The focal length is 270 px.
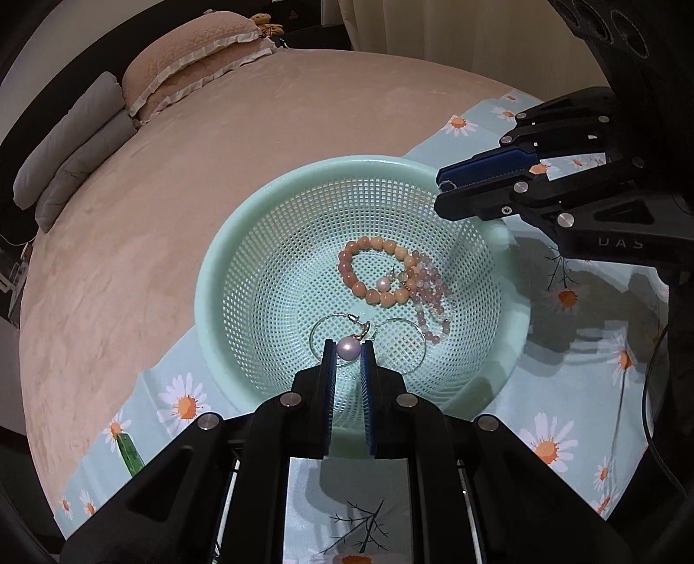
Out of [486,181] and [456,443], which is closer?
[456,443]

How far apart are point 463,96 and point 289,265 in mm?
474

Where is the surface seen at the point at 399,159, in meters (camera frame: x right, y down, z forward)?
(0.042, -0.099, 0.196)

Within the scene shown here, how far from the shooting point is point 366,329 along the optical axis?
210mm

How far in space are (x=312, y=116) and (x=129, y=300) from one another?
39.7 cm

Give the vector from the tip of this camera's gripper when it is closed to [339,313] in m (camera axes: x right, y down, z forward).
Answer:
(-0.005, -0.010, 0.087)

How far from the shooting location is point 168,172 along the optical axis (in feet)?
1.281

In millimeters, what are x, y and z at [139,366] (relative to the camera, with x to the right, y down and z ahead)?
(-216, 88, 208)

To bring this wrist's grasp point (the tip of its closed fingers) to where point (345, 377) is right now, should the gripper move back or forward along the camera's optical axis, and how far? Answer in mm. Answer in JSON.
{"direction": "forward", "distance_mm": 62}

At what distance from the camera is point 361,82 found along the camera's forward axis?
45.6cm

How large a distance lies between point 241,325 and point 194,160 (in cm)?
38.3

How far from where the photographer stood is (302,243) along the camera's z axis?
0.786 ft

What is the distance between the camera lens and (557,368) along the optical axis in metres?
0.170

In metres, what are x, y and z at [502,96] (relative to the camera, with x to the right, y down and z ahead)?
(0.353, -0.420, 0.416)

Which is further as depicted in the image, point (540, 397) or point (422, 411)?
point (540, 397)

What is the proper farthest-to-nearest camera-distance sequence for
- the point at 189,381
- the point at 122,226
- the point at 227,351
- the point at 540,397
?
the point at 122,226, the point at 189,381, the point at 540,397, the point at 227,351

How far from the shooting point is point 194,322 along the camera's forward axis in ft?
0.737

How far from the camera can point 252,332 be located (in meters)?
0.189

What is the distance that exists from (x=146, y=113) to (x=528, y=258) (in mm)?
1290

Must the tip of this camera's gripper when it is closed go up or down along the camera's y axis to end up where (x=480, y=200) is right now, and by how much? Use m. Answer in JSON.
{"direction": "up", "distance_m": 0.073}

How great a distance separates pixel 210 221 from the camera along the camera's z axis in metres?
0.292

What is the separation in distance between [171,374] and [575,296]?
0.401 m

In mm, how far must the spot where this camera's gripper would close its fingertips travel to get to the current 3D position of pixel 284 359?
87

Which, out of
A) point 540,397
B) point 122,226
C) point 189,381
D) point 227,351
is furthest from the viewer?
point 122,226

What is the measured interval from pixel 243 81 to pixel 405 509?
39.55 inches

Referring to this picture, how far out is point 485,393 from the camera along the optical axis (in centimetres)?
11.1

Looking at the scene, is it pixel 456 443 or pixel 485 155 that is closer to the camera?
pixel 456 443
